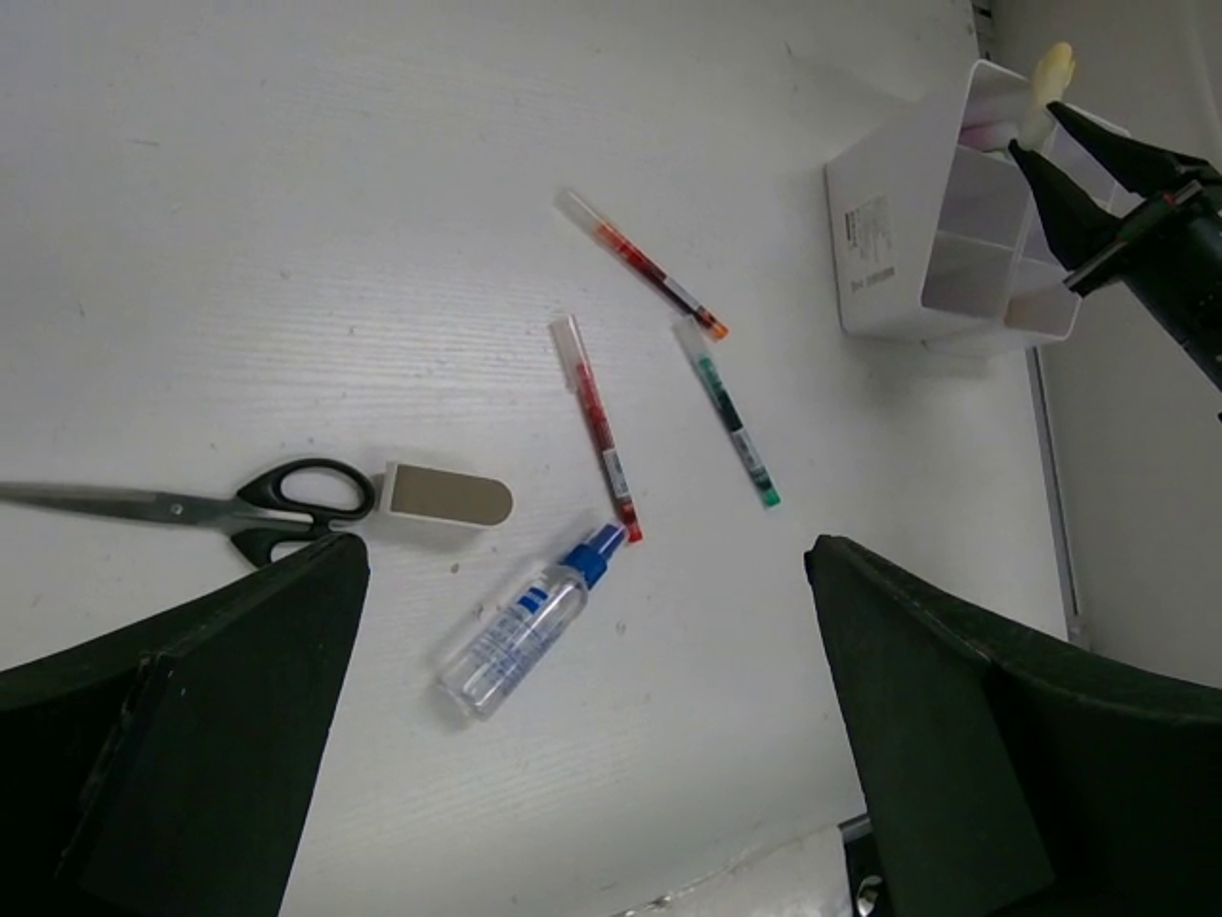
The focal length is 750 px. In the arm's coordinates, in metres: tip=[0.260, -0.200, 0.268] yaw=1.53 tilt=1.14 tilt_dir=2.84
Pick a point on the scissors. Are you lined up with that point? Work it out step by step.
Scissors: at (249, 507)
Where the gripper would land if lowered straight down: (345, 585)
Offset right in the image ~ -0.047 m
Offset up in the image ~ 0.036 m
Image right, in the arm's axes = (cos(yaw), sin(yaw)) = (cos(1.53), sin(1.53)) = (0.041, 0.999)
Image up, in the arm's axes = (-sin(yaw), cos(yaw)) = (-0.999, 0.041)
Move = offset right * image right + offset up * image up = -0.047 * (0.041, 0.999) + 0.036 * (-0.999, 0.041) = (-0.038, -0.045) m
Goal = tip + move = (0.260, -0.200) + (-0.038, -0.045) = (0.222, -0.245) m
Length of the move = sqrt((-0.038)**2 + (-0.045)**2) = 0.059 m
Lined up (within 0.02 m)? 0.059 >= 0.02, so no
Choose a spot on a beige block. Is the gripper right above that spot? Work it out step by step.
Beige block: at (445, 497)
Where the gripper would land if lowered straight down: (345, 585)
Offset right in the image ~ 0.039 m
Offset up in the image ~ 0.043 m
Image right, in the arm's axes = (cos(yaw), sin(yaw)) = (cos(1.53), sin(1.53)) = (0.041, 0.999)
Image up, in the arm's axes = (-sin(yaw), cos(yaw)) = (-0.999, 0.041)
Move = offset right * image right + offset up * image up = 0.039 * (0.041, 0.999) + 0.043 * (-0.999, 0.041) = (-0.041, 0.041) m
Goal = tip + move = (0.260, -0.200) + (-0.041, 0.041) = (0.219, -0.159) m
Length of the move = sqrt((-0.041)**2 + 0.041**2) = 0.058 m
Lined up (within 0.02 m)? 0.058 >= 0.02, so no
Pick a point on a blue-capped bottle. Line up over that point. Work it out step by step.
Blue-capped bottle: at (526, 627)
Where the gripper would land if lowered straight down: (345, 585)
Offset right in the image ~ 0.087 m
Offset up in the image ~ -0.020 m
Image right, in the arm's axes = (cos(yaw), sin(yaw)) = (cos(1.53), sin(1.53)) = (0.041, 0.999)
Image up, in the arm's axes = (-sin(yaw), cos(yaw)) = (-0.999, 0.041)
Move = offset right * image right + offset up * image up = 0.087 * (0.041, 0.999) + (-0.020) * (-0.999, 0.041) = (0.024, 0.086) m
Goal = tip + move = (0.260, -0.200) + (0.024, 0.086) = (0.284, -0.114) m
Length of the move = sqrt(0.024**2 + 0.086**2) = 0.089 m
Lined up to begin with (within 0.02 m)? 0.089 >= 0.02, so no
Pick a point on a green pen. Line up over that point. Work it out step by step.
Green pen: at (726, 411)
Where the gripper would land if lowered straight down: (345, 585)
Offset right in the image ~ 0.236 m
Offset up in the image ~ 0.118 m
Image right, in the arm's axes = (cos(yaw), sin(yaw)) = (cos(1.53), sin(1.53)) = (0.041, 0.999)
Image up, in the arm's axes = (-sin(yaw), cos(yaw)) = (-0.999, 0.041)
Move = offset right * image right + offset up * image up = 0.236 * (0.041, 0.999) + 0.118 * (-0.999, 0.041) = (-0.108, 0.241) m
Goal = tip + move = (0.260, -0.200) + (-0.108, 0.241) = (0.152, 0.041) m
Length of the move = sqrt((-0.108)**2 + 0.241**2) = 0.264 m
Lined up to begin with (within 0.02 m)? 0.264 >= 0.02, so no
